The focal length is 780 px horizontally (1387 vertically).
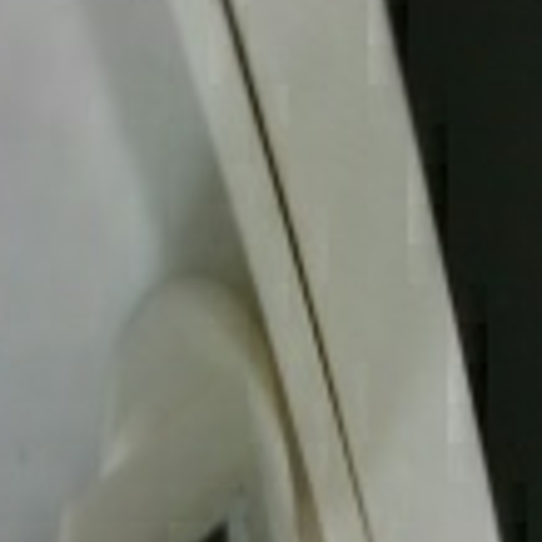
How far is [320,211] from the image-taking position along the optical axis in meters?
0.122

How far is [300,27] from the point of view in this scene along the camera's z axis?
0.116 m

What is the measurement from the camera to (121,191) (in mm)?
143

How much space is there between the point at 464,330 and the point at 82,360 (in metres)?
0.076

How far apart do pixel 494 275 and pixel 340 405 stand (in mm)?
47

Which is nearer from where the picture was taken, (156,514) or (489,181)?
(156,514)

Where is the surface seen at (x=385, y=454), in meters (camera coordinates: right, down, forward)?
(0.019, 0.017, 0.131)

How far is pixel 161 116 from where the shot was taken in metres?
0.141

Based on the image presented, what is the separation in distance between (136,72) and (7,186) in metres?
0.026

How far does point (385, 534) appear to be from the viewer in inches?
5.27

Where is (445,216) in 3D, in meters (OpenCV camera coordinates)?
(0.034, -0.006, 0.155)

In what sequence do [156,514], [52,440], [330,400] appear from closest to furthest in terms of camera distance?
[156,514], [330,400], [52,440]

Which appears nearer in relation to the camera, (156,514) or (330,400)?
(156,514)

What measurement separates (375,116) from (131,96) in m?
0.046

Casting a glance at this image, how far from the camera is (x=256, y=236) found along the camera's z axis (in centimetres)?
12.1

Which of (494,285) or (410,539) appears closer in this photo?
(410,539)

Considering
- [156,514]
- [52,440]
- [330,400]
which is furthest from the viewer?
[52,440]

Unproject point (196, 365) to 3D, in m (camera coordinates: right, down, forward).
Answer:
(-0.012, 0.009, 0.130)

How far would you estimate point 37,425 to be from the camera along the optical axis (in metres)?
0.149

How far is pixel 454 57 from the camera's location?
15.0 cm

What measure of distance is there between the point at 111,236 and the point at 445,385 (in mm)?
61

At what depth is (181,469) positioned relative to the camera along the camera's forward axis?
0.323 feet

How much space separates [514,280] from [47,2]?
9.5 cm
